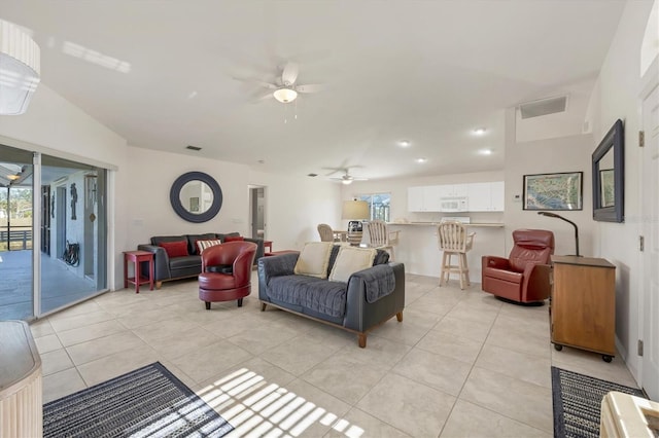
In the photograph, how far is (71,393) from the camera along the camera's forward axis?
186cm

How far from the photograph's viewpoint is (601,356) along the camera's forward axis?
2.34 metres

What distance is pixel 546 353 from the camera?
96.2 inches

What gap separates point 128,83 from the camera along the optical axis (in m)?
3.27

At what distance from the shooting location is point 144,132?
14.5 feet

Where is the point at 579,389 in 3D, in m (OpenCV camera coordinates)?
(1.71, 1.17, 1.93)

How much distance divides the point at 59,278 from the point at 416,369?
189 inches

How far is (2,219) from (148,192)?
90.5 inches

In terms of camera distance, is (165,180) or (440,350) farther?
(165,180)

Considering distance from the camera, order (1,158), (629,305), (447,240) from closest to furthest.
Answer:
(629,305) → (1,158) → (447,240)

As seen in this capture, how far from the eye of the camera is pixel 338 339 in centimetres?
271

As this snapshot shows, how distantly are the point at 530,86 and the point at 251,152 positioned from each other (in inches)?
190

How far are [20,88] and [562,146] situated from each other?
535 centimetres

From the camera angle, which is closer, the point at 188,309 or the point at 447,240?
the point at 188,309

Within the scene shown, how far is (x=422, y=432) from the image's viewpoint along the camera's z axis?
1539 mm

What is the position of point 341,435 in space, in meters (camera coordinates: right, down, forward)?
(0.06, 1.17, 1.52)

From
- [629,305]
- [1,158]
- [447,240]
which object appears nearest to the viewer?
[629,305]

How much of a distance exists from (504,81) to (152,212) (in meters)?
5.94

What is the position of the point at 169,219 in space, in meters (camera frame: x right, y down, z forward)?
(-3.08, 0.01, 5.41)

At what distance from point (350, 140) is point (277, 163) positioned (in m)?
1.99

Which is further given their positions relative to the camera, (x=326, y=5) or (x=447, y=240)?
(x=447, y=240)

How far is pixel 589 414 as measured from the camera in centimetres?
168

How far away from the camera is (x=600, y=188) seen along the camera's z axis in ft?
9.60
